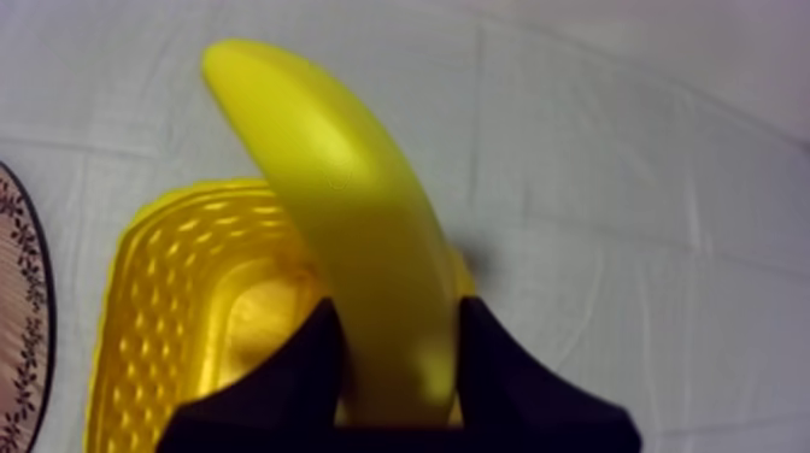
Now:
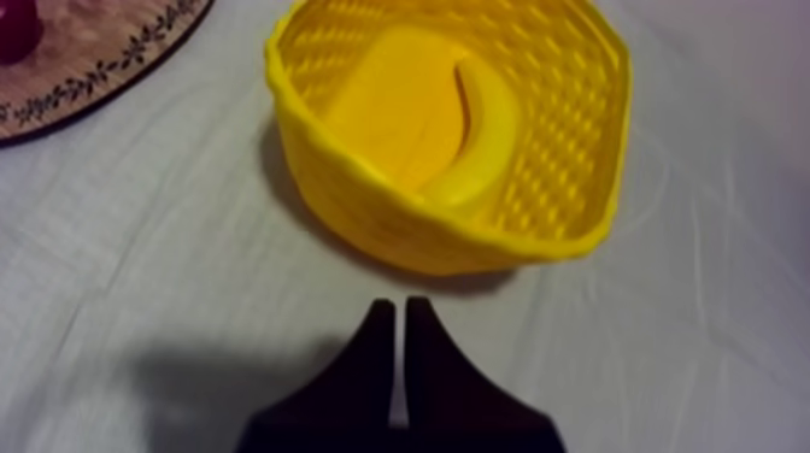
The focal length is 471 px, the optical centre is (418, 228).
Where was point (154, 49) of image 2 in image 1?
[36, 393]
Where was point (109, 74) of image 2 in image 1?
[18, 426]
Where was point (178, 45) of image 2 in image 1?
[51, 371]
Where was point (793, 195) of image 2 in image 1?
[782, 168]
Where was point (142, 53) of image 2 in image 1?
[30, 399]
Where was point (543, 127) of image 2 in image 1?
hidden
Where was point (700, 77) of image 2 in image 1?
[643, 74]
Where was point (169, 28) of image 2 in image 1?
[35, 365]
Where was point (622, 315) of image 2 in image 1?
out of view
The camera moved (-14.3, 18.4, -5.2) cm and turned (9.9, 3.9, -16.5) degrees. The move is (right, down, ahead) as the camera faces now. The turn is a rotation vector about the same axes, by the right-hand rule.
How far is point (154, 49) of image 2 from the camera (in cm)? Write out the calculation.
In image 1: (36, 393)
Lens distortion: too large to triangulate
Depth by eye ≈ 24.9 cm
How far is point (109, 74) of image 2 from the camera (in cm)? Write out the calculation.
In image 1: (18, 426)
Lens distortion: too large to triangulate
Depth by eye ≈ 23.4 cm
